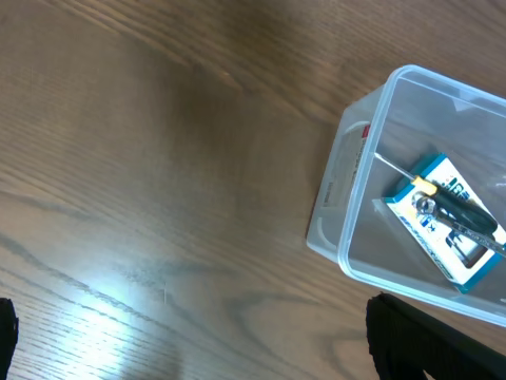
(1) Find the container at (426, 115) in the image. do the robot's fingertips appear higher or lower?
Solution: Lower.
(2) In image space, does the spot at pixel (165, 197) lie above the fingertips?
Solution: Yes.
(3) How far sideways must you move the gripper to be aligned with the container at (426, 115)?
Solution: 24.5 centimetres right.
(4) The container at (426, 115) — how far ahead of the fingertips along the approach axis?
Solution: Approx. 30.0 centimetres.
